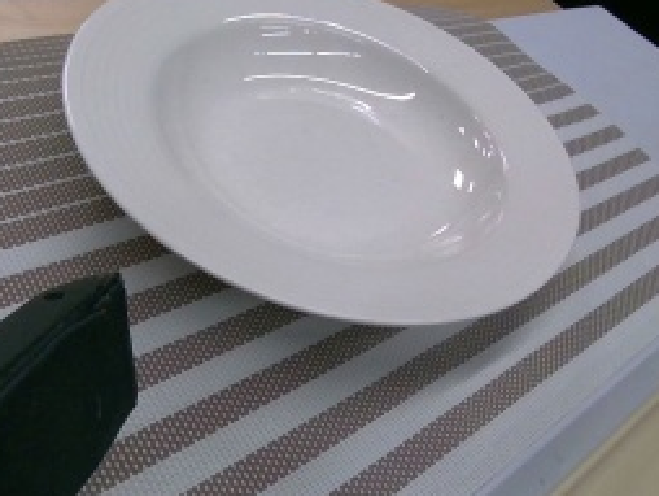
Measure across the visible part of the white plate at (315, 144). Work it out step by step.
True span ≈ 20.1 cm
Edge pixels: (68, 54), (571, 243)
Span in pixels = √((571 - 68)² + (243 - 54)²) = 537 px
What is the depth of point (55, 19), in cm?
30.5
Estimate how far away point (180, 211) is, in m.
0.179
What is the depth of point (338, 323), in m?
0.210
